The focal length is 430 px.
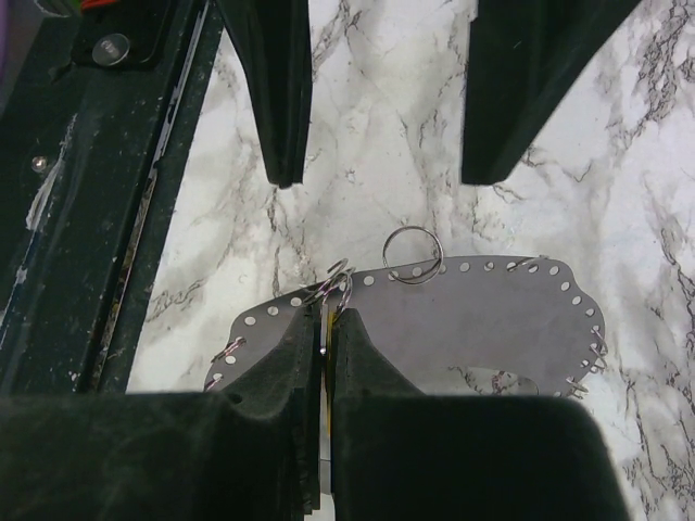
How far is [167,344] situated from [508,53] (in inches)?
9.06

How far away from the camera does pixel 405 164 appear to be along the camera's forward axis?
0.27 metres

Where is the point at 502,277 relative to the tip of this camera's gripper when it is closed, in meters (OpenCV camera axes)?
(0.066, -0.014, 0.021)

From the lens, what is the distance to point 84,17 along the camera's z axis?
0.34 m

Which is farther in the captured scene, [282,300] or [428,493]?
[282,300]

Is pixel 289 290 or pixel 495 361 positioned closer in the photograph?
pixel 495 361

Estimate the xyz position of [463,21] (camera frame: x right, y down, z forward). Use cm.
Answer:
(7.8, -17.0, 29.5)

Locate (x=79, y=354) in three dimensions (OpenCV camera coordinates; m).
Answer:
(-0.165, 0.055, 0.257)

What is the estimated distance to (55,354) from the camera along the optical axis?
259mm

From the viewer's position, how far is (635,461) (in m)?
0.03

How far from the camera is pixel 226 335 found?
0.25 meters

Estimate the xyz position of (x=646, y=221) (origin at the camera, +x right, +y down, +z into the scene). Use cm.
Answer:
(16.7, -2.3, 23.7)

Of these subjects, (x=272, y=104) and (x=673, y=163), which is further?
(x=673, y=163)

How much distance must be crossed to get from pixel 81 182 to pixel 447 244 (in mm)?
252

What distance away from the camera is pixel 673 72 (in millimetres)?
263

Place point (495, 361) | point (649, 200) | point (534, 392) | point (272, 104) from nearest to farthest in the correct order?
point (272, 104), point (495, 361), point (534, 392), point (649, 200)

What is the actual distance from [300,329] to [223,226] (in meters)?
0.17

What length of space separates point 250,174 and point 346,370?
0.22 metres

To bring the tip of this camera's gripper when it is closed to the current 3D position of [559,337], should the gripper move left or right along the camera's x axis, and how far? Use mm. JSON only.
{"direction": "right", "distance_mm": 96}

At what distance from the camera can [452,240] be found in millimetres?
248

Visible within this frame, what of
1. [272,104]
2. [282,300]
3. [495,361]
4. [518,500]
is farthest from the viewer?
[495,361]

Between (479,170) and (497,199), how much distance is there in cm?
14.5

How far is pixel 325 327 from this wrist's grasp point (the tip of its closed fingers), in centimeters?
1.9

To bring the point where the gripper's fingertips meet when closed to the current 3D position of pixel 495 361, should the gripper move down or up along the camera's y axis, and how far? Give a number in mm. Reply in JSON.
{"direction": "down", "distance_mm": 23}

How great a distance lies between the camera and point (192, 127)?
300mm

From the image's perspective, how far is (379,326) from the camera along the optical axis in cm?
17.0

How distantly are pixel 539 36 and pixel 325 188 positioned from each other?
0.19 metres
